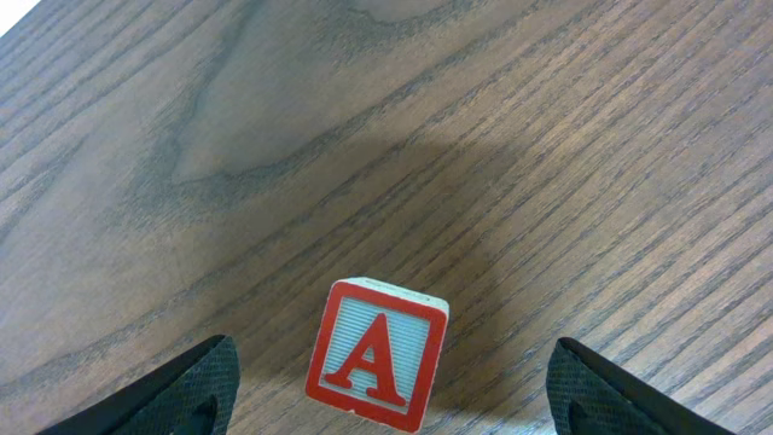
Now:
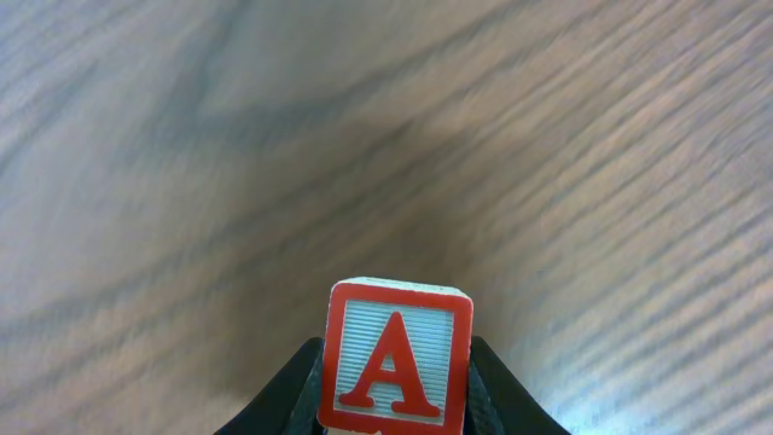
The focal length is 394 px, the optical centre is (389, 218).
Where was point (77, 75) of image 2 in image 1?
[66, 152]
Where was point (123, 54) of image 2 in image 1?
[105, 132]
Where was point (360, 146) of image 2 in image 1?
[314, 198]
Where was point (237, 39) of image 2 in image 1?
[203, 112]
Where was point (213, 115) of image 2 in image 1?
[185, 180]
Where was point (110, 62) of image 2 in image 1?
[94, 139]
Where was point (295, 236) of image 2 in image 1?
[262, 281]
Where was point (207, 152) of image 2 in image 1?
[182, 213]
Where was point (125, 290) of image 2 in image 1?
[115, 341]
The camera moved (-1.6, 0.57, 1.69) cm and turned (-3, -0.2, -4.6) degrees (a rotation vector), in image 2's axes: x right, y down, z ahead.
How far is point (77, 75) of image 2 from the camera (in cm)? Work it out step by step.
In image 1: (66, 152)
Lens distortion: small
Without the rotation = (66, 152) rotated by (3, 0.2, 4.6) degrees = (72, 105)
Shift in y = 105 − 75 = 30 px
Pixels from centre = 105 − 218 = -113 px
Depth = (focal length × move down − pixels from centre × move ahead) / shift = (394 × 0.57 − (-113) × 1.69) / 30 = (224.58 − (-190.97)) / 30 = 415.55 / 30 = 13.9 cm
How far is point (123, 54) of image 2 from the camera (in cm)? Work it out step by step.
In image 1: (105, 132)
Lens distortion: small
Without the rotation = (105, 132) rotated by (3, 0.2, 4.6) degrees = (112, 88)
Shift in y = 88 − 54 = 34 px
Pixels from centre = 88 − 218 = -130 px
Depth = (focal length × move down − pixels from centre × move ahead) / shift = (394 × 0.57 − (-130) × 1.69) / 34 = (224.58 − (-219.7)) / 34 = 444.28 / 34 = 13.1 cm
